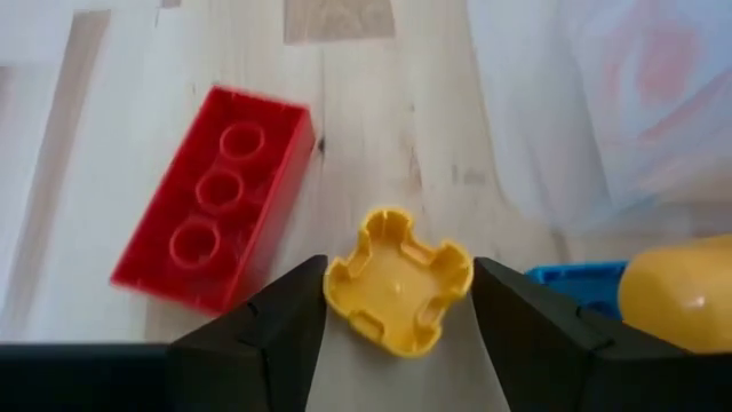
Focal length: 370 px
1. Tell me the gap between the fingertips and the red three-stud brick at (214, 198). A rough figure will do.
58 mm
